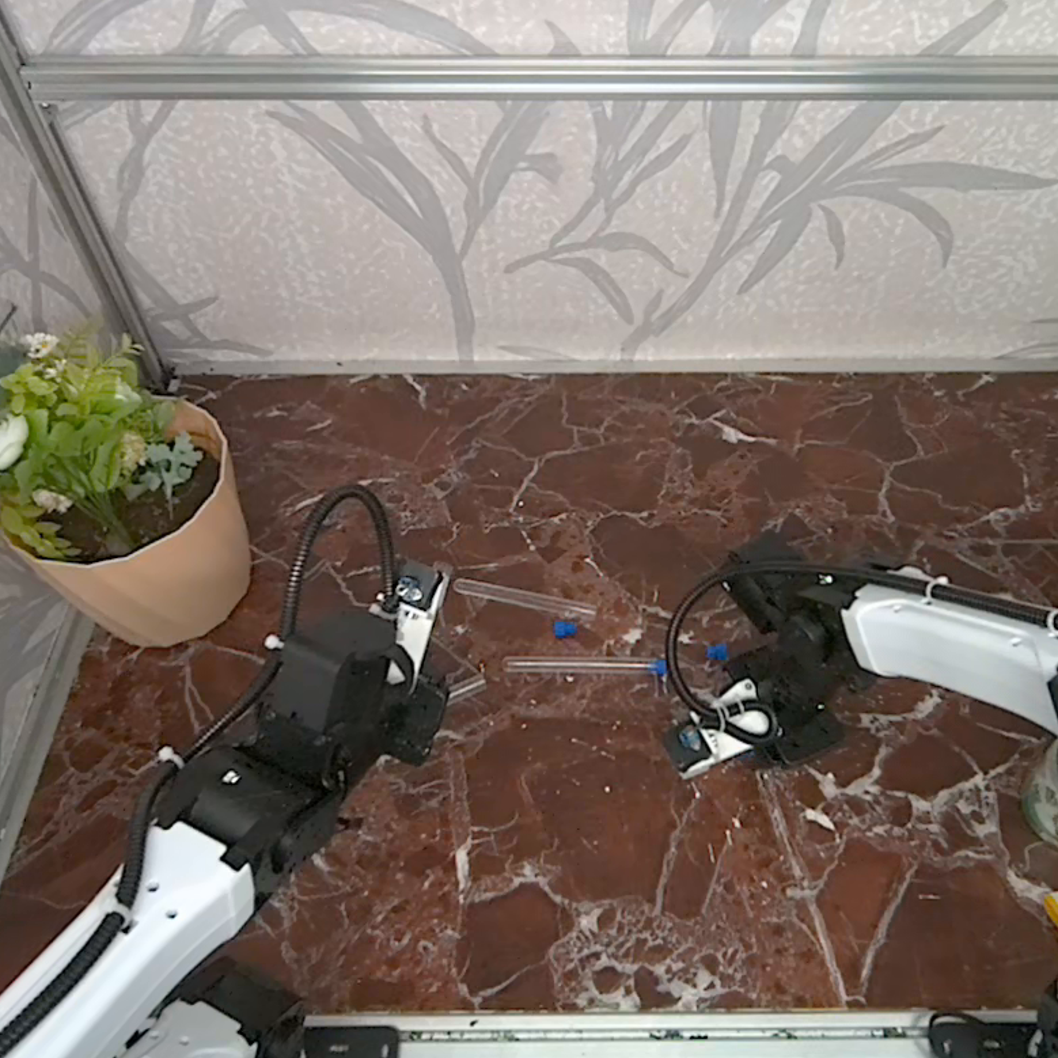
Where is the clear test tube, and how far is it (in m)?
(539, 666), 0.972 m
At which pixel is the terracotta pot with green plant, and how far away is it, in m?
(125, 505), 0.953 m
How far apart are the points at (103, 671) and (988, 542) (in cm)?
91.6
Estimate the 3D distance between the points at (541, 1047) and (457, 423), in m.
0.657
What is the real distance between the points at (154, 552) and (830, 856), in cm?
63.4
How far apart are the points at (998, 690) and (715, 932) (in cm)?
37.8
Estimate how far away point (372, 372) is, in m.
1.238
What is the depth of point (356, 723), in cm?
62.8
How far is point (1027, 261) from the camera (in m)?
1.157
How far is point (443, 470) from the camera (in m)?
1.135
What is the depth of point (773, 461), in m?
1.145
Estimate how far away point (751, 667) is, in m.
0.857
